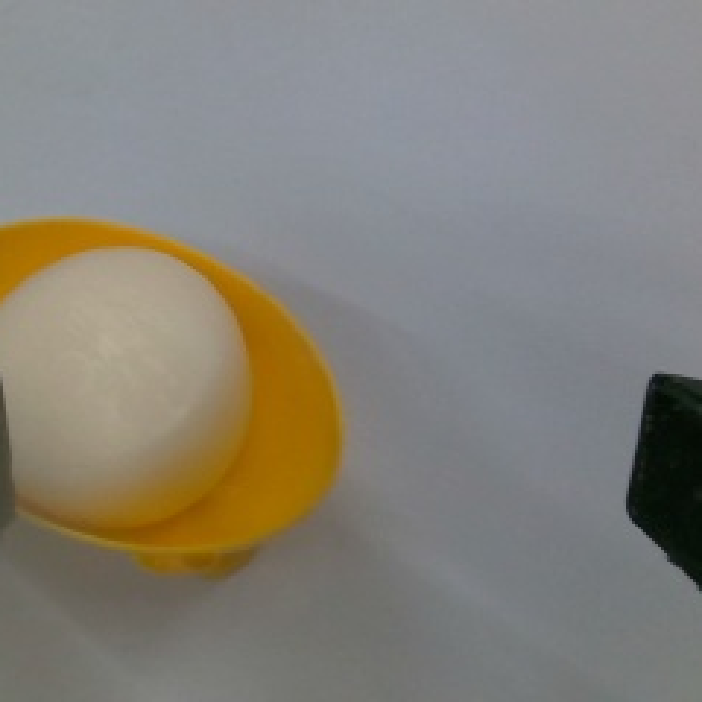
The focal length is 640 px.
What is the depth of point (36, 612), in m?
0.180
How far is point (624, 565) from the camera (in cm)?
16.3
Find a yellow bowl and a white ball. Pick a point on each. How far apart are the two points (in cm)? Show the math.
Yellow bowl: at (276, 484), depth ≈ 15.4 cm
White ball: at (112, 337), depth ≈ 14.3 cm
Gap in the image plane ≈ 5.1 cm
Depth gap = 15.4 − 14.3 = 1.1 cm
Straight-line distance = √(gap in the image plane² + depth gap²) = √(5.1² + 1.1²) = 5.2 cm
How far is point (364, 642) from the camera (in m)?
0.163
